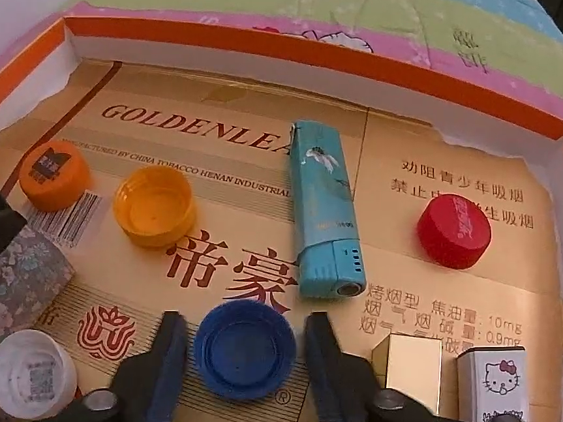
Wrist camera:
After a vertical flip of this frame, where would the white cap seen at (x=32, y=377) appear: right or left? Left
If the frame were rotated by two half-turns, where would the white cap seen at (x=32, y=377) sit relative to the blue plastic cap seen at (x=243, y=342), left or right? Left
